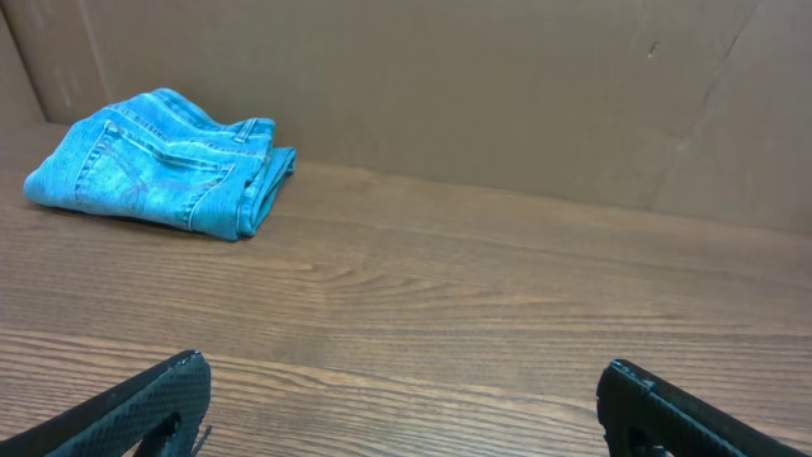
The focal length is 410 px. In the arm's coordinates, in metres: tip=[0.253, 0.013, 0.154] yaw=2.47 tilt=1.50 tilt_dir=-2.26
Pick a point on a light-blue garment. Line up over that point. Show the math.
Light-blue garment: at (184, 172)
Spot straight below the gripper: below the image
Gap right in the image ≈ -0.224 m
Gap up in the image ≈ 0.349 m
Image right, in the arm's axes = (cos(yaw), sin(yaw)) = (cos(2.47), sin(2.47)) = (-0.783, 0.622)
Image up, in the arm's axes = (-sin(yaw), cos(yaw)) = (-0.622, -0.783)
Move = gap right × image right + gap up × image up = -0.224 × (-0.783, 0.622) + 0.349 × (-0.622, -0.783) = (-0.042, -0.413) m
New position = tip + move = (0.253, 0.013) + (-0.042, -0.413) = (0.211, -0.400) m
Distance to move = √((-0.042)² + (-0.413)²) = 0.415 m
Lined up before the move (within 0.02 m)? 0.415 ≥ 0.02, so no
